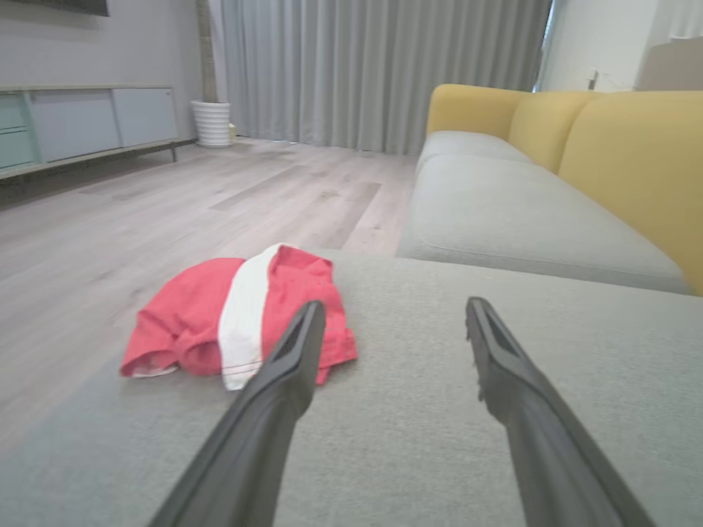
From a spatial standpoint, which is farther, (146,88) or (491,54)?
(491,54)

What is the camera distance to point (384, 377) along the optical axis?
29.1cm

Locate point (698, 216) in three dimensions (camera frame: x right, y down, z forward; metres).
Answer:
(0.719, -0.102, 0.653)

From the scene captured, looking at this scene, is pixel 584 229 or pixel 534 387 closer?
pixel 534 387

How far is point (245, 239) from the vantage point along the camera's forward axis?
1509 millimetres

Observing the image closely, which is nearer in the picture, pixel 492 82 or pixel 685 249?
pixel 685 249

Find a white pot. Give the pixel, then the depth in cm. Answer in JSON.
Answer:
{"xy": [212, 122], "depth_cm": 327.1}

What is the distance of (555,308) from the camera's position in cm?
38.7

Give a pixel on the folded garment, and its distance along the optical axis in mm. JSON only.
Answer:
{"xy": [233, 318], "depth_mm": 293}

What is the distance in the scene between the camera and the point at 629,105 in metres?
1.032

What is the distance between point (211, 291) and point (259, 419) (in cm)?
28.1

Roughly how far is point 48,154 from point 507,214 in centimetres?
213.6

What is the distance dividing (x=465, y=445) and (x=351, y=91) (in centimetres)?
389.1

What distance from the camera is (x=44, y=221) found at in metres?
1.615

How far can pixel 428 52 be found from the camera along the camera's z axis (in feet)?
11.087

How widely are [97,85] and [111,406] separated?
2311mm

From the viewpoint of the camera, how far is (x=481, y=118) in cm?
268.4

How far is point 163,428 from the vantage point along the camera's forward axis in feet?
0.848

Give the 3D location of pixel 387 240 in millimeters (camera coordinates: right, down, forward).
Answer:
(160, -102, 1592)
